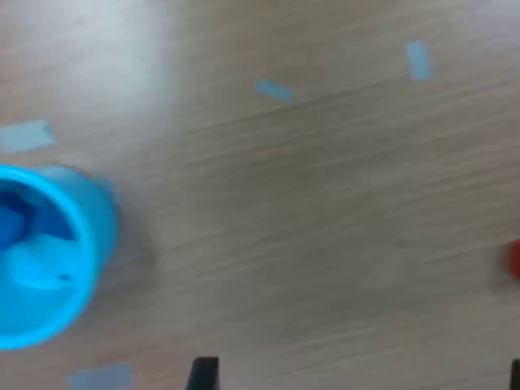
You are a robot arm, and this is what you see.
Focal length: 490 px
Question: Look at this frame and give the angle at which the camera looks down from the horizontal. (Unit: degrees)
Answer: 79

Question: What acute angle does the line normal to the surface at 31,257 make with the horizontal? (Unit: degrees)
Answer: 86

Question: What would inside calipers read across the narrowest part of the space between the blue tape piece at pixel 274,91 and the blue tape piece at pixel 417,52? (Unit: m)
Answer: 0.074

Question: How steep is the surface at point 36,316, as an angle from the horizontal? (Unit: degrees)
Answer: 87

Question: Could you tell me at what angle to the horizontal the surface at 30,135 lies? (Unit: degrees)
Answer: 1

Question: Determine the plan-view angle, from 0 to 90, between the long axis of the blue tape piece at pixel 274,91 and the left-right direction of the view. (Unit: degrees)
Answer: 17

